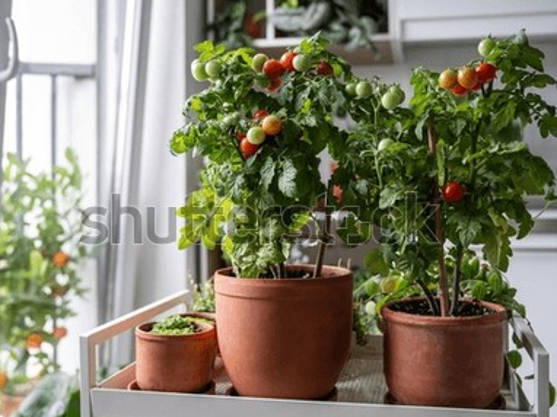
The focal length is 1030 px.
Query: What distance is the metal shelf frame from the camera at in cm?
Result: 128
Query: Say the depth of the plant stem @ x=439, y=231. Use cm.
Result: 127
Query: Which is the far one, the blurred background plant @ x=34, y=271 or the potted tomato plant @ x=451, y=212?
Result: blurred background plant
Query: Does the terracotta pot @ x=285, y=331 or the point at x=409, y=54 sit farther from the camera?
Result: point at x=409, y=54
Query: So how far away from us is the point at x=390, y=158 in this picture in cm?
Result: 125
